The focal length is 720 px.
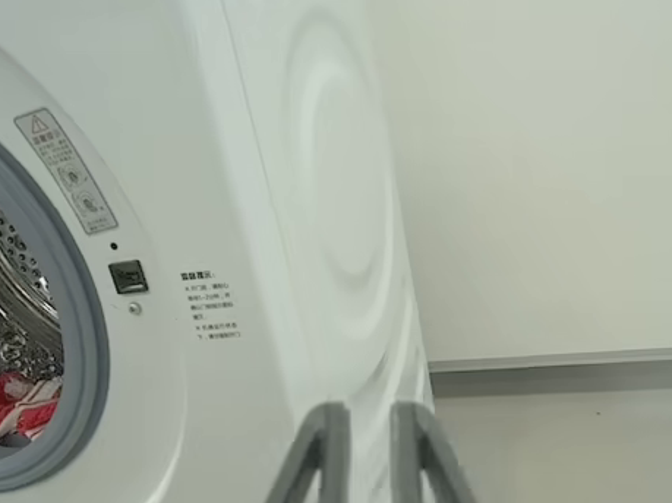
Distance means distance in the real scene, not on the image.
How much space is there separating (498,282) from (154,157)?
30.06 inches

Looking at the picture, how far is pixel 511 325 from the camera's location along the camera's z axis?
3.713ft

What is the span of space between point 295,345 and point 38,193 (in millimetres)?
192

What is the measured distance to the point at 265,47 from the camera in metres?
0.503

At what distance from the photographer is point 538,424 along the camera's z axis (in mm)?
1122

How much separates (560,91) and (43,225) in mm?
725

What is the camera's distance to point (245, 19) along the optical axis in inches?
18.49

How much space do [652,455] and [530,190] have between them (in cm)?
41.1

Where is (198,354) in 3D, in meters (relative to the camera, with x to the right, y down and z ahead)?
(-0.091, 0.067, 0.478)

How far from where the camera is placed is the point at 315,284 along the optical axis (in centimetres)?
54.3

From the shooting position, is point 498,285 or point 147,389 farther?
point 498,285

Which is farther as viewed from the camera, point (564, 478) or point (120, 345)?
point (564, 478)

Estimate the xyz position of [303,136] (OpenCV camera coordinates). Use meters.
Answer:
(-0.024, -0.081, 0.561)

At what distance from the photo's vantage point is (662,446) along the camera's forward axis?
1005mm

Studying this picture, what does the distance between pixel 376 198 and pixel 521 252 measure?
0.387m

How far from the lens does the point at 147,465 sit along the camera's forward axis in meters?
0.537

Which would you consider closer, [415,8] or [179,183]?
[179,183]

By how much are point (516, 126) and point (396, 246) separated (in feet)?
0.970

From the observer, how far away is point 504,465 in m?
1.031

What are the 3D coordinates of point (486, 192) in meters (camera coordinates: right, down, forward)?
(0.212, -0.081, 1.068)

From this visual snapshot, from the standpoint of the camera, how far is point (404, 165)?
1.078 meters
